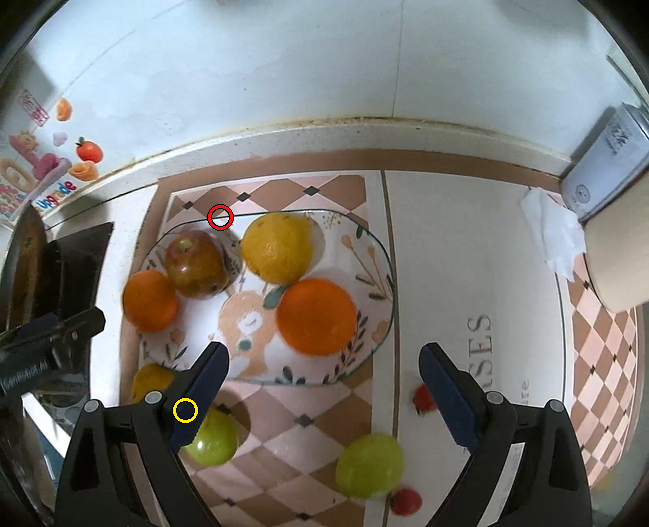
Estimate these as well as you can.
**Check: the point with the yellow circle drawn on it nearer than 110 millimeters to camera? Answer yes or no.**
yes

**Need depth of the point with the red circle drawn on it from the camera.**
The depth is 242 millimeters.

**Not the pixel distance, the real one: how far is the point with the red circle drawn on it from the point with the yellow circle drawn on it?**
approx 213 millimeters

